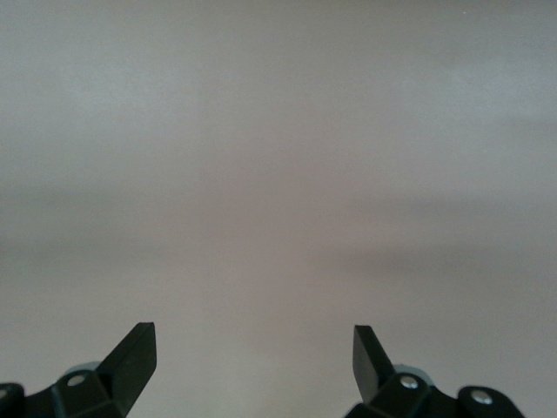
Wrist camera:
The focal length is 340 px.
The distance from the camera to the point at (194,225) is 52.2 cm.
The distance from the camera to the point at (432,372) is 57.7 cm.
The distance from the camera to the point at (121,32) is 46.3 cm.
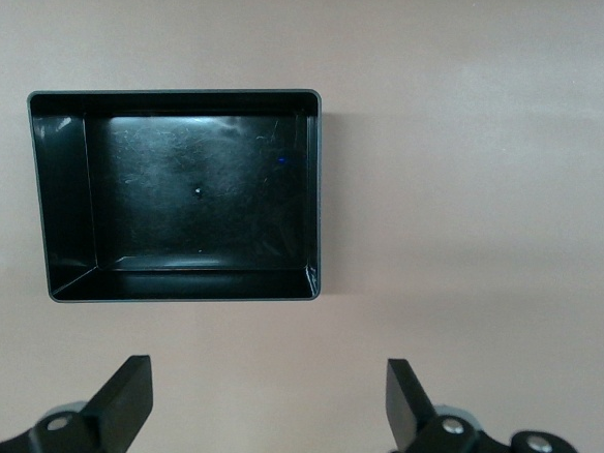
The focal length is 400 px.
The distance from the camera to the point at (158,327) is 57.6 cm.
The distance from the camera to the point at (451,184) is 55.4 cm.
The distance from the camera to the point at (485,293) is 58.1 cm.
